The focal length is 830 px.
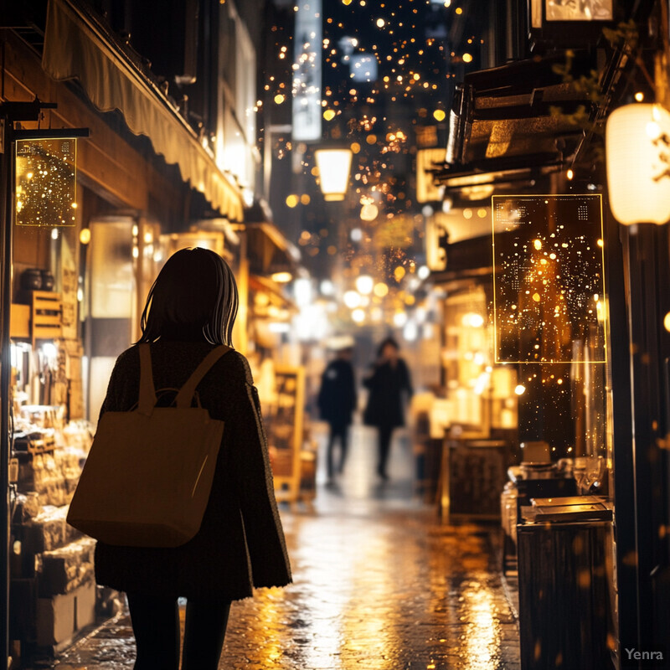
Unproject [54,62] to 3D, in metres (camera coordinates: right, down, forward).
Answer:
(-1.67, -1.62, 4.94)

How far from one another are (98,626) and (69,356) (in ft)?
8.16

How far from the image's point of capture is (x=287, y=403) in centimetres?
1284

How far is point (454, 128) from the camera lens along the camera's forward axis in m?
6.58

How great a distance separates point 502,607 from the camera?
7.18 meters

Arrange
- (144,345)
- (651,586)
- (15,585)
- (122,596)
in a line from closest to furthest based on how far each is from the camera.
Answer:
(144,345)
(651,586)
(15,585)
(122,596)

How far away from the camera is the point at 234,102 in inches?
518

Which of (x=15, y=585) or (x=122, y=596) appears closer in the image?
(x=15, y=585)

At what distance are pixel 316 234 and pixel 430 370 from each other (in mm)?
12617

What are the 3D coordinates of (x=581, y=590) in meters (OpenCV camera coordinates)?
(1.55, 1.60, 5.21)

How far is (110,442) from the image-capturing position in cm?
322

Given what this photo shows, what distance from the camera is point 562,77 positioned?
5461 mm

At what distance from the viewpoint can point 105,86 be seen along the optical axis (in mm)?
5617

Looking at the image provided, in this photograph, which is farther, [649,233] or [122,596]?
[122,596]

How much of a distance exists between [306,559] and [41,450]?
366 cm

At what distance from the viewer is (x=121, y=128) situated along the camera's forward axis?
329 inches

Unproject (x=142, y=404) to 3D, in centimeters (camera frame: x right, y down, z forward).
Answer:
(-75, 27, 322)

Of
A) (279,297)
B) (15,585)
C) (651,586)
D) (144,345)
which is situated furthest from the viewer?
(279,297)

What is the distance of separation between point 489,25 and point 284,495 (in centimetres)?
756

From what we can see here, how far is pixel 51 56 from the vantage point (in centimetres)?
491

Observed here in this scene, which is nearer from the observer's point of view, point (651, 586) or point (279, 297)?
point (651, 586)

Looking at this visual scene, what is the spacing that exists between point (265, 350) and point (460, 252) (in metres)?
7.71

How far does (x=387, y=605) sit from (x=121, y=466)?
4637 millimetres
